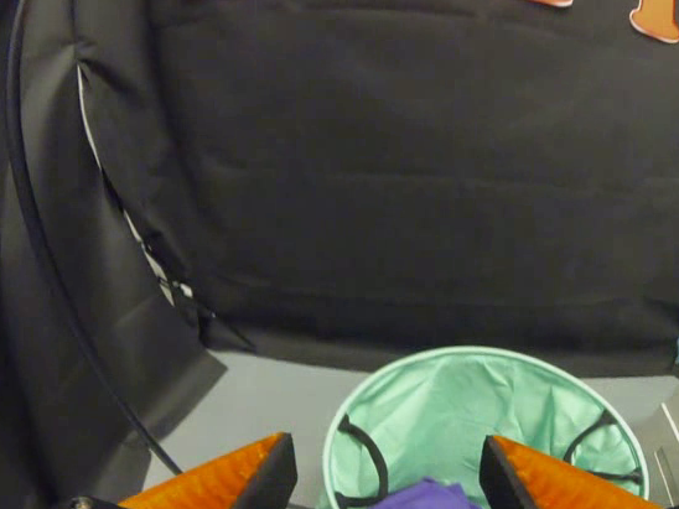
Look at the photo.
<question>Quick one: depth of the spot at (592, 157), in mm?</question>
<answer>639 millimetres.</answer>
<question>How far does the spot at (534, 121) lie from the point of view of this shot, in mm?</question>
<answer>631 millimetres.</answer>
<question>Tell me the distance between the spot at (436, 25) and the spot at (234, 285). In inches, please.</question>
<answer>30.4 inches.</answer>
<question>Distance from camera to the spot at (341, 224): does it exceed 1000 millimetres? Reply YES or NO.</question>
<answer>NO.</answer>
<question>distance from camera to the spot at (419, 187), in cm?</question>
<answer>73.8 centimetres.</answer>
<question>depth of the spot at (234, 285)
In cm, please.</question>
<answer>94.1 centimetres.</answer>
